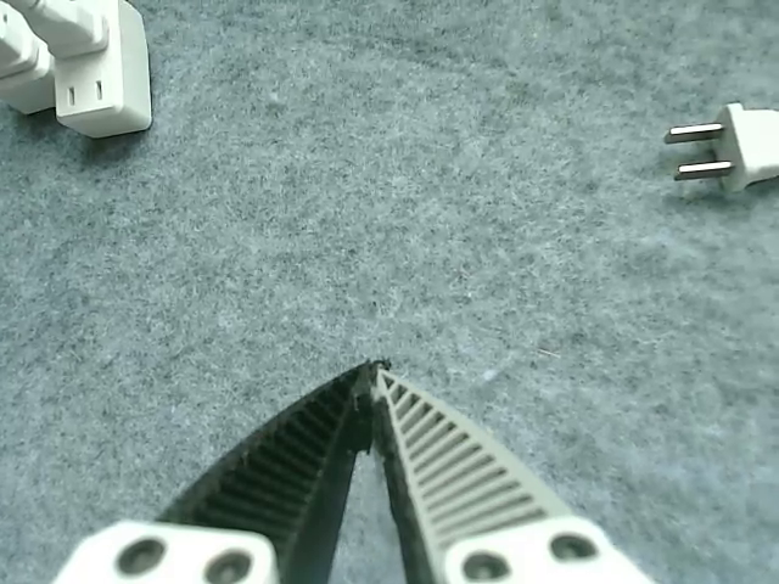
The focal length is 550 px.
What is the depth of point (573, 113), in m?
0.179
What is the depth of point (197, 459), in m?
0.181
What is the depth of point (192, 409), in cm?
18.5
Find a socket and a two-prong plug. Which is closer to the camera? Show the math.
Socket: pixel (104, 79), depth ≈ 20.2 cm
Two-prong plug: pixel (730, 145), depth ≈ 15.7 cm
Depths: 15.7 < 20.2
Closer to the camera: two-prong plug
